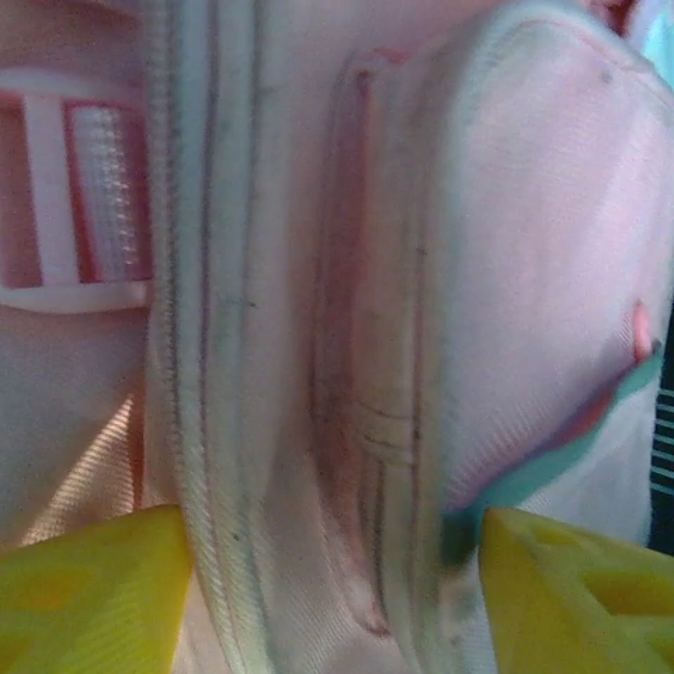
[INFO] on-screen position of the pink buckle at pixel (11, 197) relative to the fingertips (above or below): above
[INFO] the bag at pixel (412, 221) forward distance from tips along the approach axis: 1.6cm
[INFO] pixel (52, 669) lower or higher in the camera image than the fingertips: lower
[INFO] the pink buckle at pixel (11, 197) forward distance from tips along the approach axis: 1.0cm
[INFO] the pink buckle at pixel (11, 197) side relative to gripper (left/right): left
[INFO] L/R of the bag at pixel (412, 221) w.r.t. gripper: right
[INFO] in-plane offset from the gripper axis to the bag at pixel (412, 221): 1.2cm to the right; 5.0cm up
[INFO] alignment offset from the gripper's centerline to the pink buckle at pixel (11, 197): 4.6cm to the left; 5.5cm up
